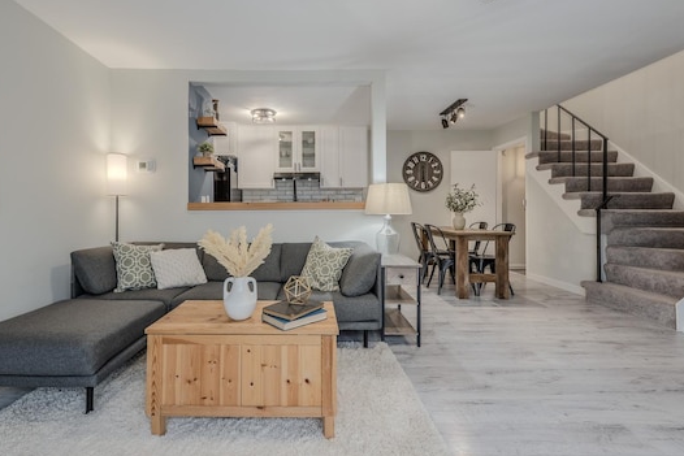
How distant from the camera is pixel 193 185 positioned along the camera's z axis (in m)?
3.69

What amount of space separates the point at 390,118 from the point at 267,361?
4.89 meters

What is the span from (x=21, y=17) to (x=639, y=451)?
4.48 metres

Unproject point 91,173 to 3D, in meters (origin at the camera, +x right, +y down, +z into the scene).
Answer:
(-2.38, -0.52, 3.13)

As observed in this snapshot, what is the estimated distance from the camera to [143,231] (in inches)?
138

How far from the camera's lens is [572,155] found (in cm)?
523

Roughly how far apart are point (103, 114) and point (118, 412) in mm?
2834

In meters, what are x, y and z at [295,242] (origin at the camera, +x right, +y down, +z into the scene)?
(-0.50, 0.14, 3.66)

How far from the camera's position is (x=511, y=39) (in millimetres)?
3089

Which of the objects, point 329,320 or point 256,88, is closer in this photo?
point 329,320

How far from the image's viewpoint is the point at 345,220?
3748 mm

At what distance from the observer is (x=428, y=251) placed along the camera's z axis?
16.0ft

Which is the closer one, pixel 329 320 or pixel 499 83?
pixel 329 320

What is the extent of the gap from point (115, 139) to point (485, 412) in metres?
3.93

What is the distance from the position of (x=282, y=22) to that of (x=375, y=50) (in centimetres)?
94

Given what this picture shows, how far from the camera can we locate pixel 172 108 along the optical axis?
3.47 metres

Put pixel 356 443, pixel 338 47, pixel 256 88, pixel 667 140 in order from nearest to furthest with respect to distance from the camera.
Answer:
pixel 356 443 → pixel 338 47 → pixel 256 88 → pixel 667 140

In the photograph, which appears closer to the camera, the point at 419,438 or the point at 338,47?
the point at 419,438

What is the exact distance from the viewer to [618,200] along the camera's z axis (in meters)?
4.82

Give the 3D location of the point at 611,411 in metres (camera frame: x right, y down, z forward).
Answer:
(1.47, 1.00, 2.09)

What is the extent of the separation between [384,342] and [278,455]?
145cm

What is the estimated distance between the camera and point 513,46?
3.22 metres

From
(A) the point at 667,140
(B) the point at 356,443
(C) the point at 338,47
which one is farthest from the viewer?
(A) the point at 667,140
